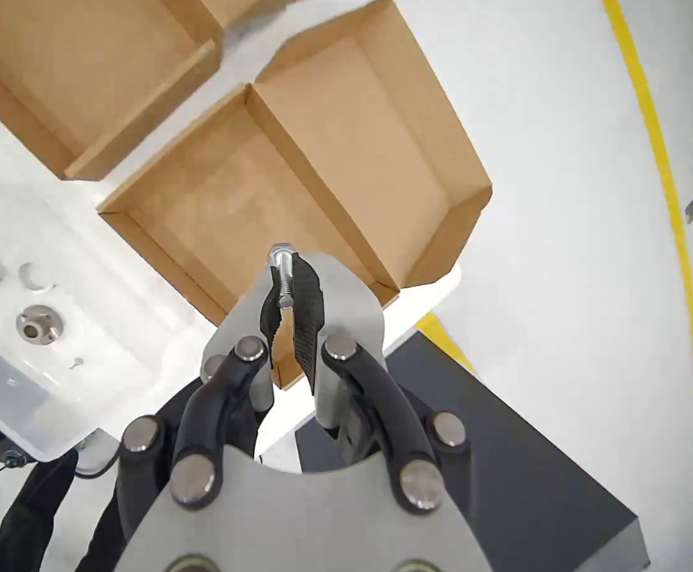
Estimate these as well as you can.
Input: The silver bolt @ <285, 275> — depth in inches?
Output: The camera sees the silver bolt @ <285, 275> at a depth of 5.0 in.
Input: How far is pixel <389, 175> from where the picture was taken in inches?
Output: The distance from the camera to pixel <389, 175> is 16.7 in.
Input: How far away from the viewer does pixel <624, 161> sit in inches?
Output: The distance from the camera to pixel <624, 161> is 58.1 in.
Input: So how far is the silver bolt @ <285, 275> from pixel <624, 161> in inches?
Output: The estimated distance from pixel <624, 161> to the silver bolt @ <285, 275> is 78.8 in.
